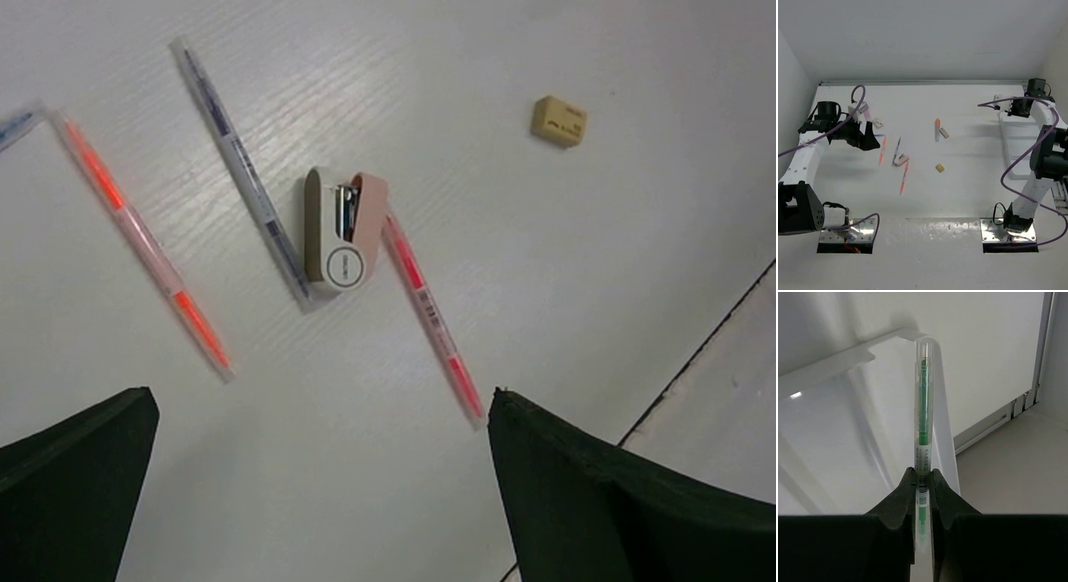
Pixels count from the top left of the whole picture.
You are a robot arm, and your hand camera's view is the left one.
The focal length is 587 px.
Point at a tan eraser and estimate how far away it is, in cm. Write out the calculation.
Location: (560, 118)
Edges: (532, 111), (584, 133)
Apparent span = sqrt((584 - 532)**2 + (133 - 111)**2) = 56 px
Physical span ~ 3.6 cm
Distance from the camera = focal length * physical span / apparent span = 587 * 3.6 / 56 = 37.7 cm
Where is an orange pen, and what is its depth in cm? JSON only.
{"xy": [145, 248], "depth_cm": 28.6}
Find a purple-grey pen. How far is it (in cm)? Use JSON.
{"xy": [240, 175], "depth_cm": 30.5}
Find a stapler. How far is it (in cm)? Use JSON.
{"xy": [345, 232], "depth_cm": 30.9}
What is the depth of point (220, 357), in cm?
30.5
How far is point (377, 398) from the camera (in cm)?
34.3
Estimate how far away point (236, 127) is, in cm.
30.4
